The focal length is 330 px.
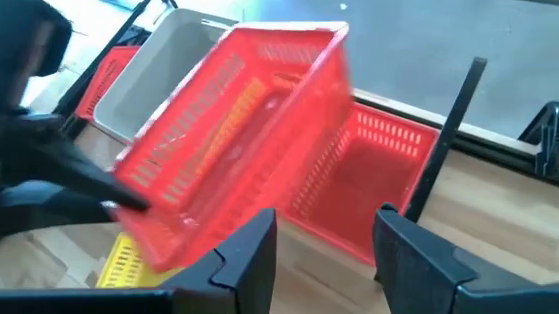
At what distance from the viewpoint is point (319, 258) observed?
1.349ft

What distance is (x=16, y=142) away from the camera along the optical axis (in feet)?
0.645

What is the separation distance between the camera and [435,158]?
253 mm

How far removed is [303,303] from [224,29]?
0.400 meters

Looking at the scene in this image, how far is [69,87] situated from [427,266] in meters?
0.798

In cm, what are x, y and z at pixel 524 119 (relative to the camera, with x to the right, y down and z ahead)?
(96.9, -14.9, 122.6)

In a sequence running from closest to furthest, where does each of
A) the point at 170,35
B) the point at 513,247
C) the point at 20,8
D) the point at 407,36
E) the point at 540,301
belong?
1. the point at 540,301
2. the point at 20,8
3. the point at 513,247
4. the point at 170,35
5. the point at 407,36

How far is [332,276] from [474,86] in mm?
265

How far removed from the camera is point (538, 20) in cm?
141.0

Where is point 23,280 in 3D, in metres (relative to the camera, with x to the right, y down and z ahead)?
(-0.414, 0.200, 0.536)

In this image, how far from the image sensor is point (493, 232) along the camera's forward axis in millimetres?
363

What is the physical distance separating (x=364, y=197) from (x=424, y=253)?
328mm

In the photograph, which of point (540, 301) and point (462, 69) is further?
point (462, 69)

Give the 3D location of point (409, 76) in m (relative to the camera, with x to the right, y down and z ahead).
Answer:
(0.602, -0.372, 1.475)

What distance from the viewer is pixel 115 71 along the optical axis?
2.179ft

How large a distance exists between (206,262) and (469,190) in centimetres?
41.2

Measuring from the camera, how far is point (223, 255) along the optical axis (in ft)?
0.230

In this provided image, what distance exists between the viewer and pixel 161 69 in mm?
523

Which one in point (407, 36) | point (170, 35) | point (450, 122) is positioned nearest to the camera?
point (450, 122)

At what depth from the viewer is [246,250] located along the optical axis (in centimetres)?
7.2

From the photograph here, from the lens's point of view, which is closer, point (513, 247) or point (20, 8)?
point (20, 8)

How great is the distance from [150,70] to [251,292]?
0.503 meters
